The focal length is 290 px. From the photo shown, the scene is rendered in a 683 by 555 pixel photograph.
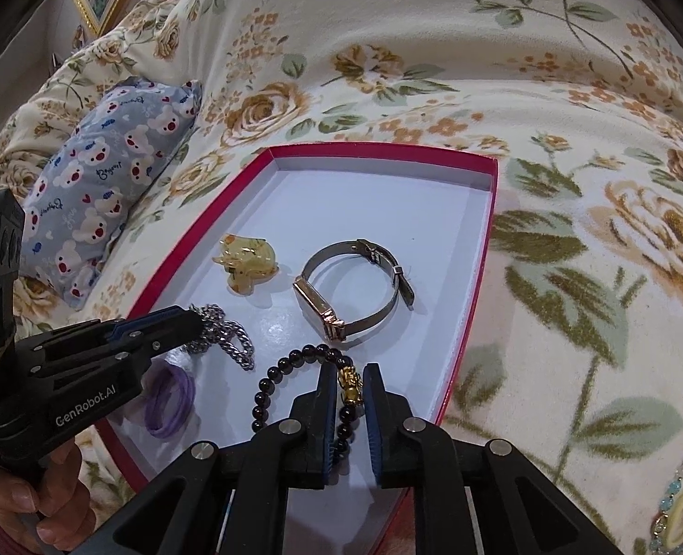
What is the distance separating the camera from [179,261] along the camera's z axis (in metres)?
0.206

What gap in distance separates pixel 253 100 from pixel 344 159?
30.7cm

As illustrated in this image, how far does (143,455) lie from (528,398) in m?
0.233

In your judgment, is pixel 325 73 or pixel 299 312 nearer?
pixel 299 312

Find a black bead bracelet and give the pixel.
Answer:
(291, 359)

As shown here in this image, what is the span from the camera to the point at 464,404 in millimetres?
111

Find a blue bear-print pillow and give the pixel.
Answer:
(106, 183)

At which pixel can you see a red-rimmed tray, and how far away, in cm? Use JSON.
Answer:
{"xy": [189, 238], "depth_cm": 21.2}

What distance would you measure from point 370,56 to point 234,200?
0.285 metres

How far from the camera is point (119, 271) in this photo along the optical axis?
0.344 meters

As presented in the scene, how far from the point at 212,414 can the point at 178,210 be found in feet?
1.100

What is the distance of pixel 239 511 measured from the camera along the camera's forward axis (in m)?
0.041

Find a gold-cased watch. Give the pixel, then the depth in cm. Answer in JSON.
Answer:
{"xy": [351, 294], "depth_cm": 16.5}

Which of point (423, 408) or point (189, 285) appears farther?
point (189, 285)

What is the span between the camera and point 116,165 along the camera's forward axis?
15.96 inches

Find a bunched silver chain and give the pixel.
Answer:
(226, 331)

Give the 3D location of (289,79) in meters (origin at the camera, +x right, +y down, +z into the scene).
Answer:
(-0.082, -0.317, 0.371)

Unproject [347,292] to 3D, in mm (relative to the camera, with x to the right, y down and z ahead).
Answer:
(4, 9, 166)

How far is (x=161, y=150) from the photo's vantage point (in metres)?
0.490

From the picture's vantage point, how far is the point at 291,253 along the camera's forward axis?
0.653 ft

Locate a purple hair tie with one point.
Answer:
(171, 400)

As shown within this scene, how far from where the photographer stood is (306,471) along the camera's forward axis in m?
0.060

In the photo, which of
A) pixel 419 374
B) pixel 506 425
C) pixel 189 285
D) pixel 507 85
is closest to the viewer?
pixel 506 425
